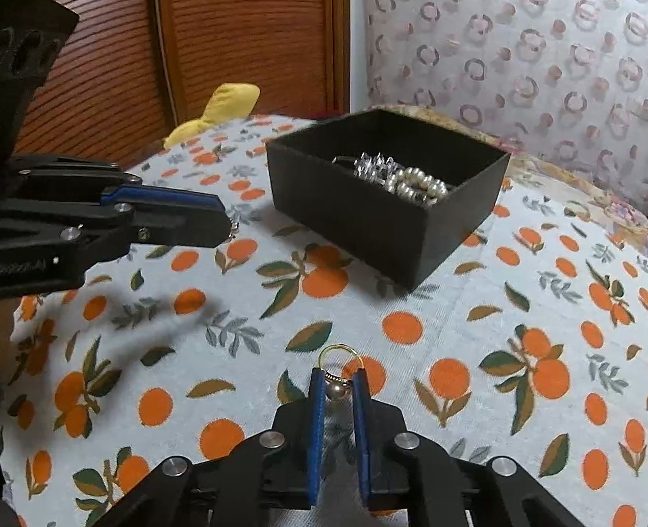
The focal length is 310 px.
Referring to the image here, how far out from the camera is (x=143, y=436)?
0.116m

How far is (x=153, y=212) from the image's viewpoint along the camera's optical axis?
114 mm

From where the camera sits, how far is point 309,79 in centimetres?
111.4

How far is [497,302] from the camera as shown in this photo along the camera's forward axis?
0.166 meters

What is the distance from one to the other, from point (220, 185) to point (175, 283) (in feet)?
0.420

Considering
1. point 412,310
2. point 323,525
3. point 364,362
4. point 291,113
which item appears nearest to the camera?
point 323,525

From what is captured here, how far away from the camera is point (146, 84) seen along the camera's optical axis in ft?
2.187

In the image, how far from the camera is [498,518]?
44 mm

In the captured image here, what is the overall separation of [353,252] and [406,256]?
42 millimetres

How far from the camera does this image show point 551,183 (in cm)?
90.6

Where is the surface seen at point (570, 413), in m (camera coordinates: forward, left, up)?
(0.109, -0.126, -0.072)

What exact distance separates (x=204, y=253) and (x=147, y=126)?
2.553ft

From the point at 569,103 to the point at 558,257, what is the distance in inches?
74.43

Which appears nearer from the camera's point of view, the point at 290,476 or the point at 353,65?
the point at 290,476

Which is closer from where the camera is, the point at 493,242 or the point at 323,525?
the point at 323,525

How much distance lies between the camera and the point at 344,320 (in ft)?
0.534

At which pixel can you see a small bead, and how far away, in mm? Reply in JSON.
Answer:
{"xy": [338, 366], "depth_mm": 143}

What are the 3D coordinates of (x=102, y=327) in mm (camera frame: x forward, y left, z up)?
(166, 146, -36)
